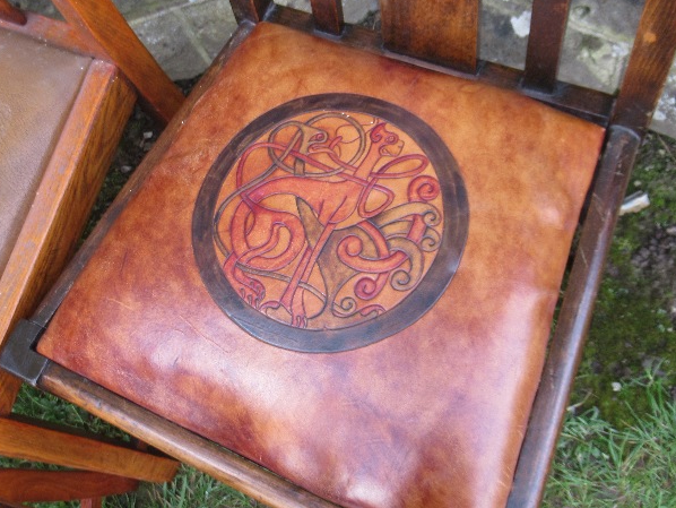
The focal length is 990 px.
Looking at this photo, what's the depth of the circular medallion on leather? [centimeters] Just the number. 81
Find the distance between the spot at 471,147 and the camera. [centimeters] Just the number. 82
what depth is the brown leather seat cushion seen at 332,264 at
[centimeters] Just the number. 80
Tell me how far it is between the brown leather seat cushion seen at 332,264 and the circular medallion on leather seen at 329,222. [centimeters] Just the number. 4
